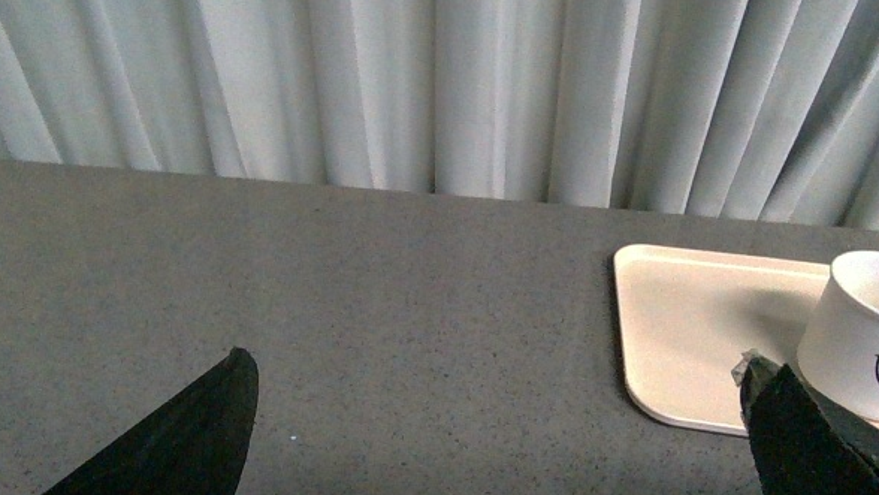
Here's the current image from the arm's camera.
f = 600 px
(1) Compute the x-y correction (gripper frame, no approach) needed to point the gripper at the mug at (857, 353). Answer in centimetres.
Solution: Right: 25.2 centimetres and down: 17.3 centimetres.
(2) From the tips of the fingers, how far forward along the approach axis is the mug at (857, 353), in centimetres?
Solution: About 20.9 centimetres.
